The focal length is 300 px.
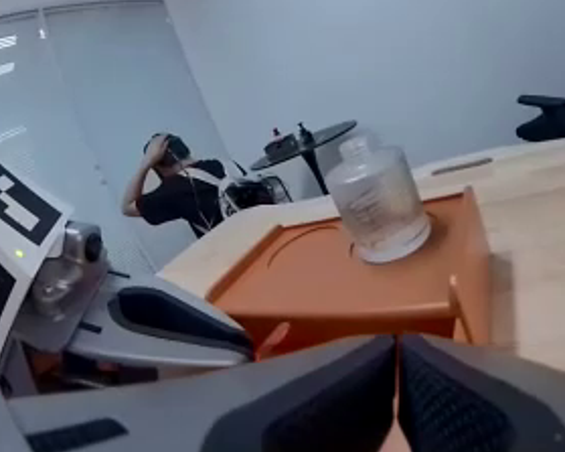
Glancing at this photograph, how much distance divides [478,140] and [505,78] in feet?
1.535

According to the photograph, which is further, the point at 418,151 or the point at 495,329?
the point at 418,151

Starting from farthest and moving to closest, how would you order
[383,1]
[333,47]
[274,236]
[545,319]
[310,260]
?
[333,47]
[383,1]
[274,236]
[310,260]
[545,319]

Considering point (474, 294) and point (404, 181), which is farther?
point (404, 181)

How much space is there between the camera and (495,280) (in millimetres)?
229

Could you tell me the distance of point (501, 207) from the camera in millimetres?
310

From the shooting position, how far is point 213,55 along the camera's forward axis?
2.519 metres

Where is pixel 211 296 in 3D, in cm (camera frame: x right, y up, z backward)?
(-7.0, -6.8, -31.3)

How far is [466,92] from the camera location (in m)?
1.582

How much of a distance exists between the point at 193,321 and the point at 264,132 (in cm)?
255.4

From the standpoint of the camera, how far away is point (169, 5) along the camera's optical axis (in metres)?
2.359

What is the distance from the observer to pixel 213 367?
0.175 m

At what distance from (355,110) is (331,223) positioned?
6.558 ft

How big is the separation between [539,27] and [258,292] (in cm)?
204.9

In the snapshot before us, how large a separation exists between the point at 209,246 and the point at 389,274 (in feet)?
2.015

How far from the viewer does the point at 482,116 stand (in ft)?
5.242

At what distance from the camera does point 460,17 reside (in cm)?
136.4

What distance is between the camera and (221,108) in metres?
2.715

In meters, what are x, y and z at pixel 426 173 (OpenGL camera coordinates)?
(0.270, 0.099, -0.532)

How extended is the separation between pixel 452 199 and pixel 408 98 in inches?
75.65

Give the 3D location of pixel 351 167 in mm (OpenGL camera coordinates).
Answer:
(50, 44, -224)

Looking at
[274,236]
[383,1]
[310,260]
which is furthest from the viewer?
[383,1]

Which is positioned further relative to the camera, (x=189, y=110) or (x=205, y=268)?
(x=189, y=110)
